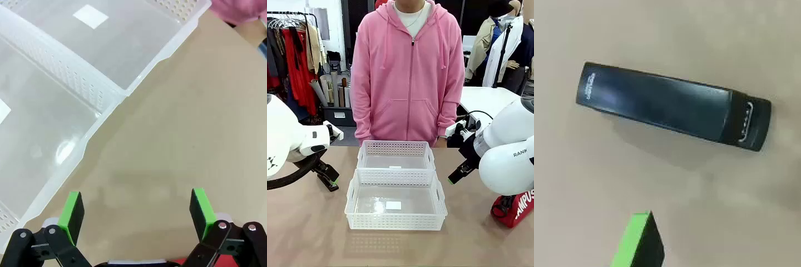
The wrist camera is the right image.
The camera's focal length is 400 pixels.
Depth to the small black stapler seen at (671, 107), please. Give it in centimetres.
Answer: ~20.7cm
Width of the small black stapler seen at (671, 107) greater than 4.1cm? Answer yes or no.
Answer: No
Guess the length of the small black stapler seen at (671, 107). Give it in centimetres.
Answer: ~12.0cm
